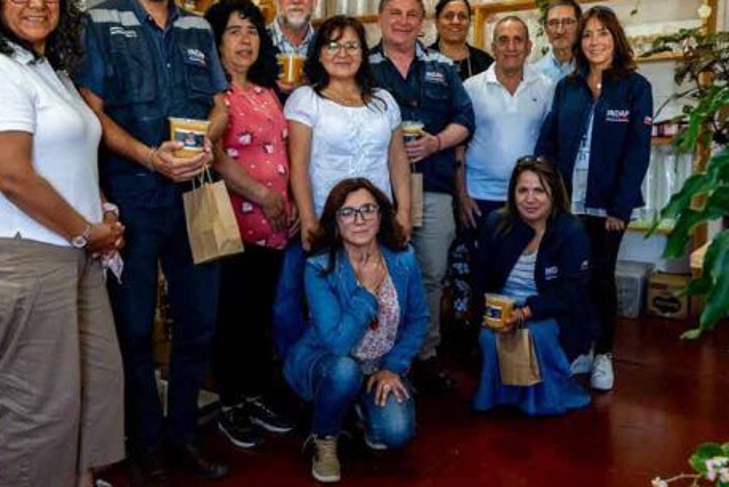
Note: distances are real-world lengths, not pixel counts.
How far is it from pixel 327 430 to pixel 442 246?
1.03 metres

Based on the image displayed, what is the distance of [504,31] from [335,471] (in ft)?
6.44

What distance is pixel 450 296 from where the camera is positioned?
407cm

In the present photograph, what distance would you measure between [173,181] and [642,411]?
202 cm

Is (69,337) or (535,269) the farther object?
(535,269)

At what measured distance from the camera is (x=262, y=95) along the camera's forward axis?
2720 millimetres

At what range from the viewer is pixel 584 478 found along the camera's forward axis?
2546mm

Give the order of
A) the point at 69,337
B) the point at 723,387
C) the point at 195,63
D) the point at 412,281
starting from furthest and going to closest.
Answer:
the point at 723,387, the point at 412,281, the point at 195,63, the point at 69,337

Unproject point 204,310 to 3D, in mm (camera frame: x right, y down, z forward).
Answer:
(-494, 207, 2430)

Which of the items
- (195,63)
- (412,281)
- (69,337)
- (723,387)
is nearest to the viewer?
(69,337)

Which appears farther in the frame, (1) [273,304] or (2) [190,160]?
(1) [273,304]

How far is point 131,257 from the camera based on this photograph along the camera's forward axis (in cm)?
223

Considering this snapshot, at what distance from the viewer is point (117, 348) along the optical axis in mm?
2161

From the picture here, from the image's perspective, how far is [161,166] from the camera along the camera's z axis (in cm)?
216

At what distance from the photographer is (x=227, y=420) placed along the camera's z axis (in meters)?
2.84

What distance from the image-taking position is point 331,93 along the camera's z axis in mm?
2776

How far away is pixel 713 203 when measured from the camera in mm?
1075

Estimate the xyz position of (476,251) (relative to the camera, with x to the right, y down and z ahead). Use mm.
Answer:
(463, 32, 3287)

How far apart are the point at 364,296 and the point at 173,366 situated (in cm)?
65

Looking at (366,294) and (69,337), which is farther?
(366,294)

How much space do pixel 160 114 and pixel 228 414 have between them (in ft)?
3.83

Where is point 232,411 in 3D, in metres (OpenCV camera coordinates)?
(-0.48, 0.61, 2.86)

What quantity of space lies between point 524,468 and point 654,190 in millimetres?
2800
